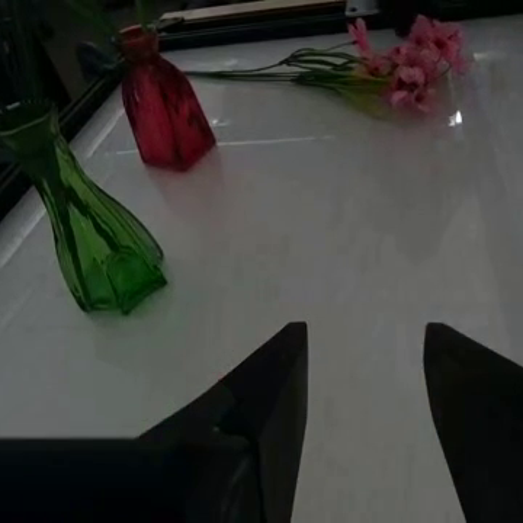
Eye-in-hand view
The width of the red vase seen at (175, 138) is 5.6cm.
Of the green vase seen at (111, 254) and the red vase seen at (175, 138), the one farther from the camera is the red vase.
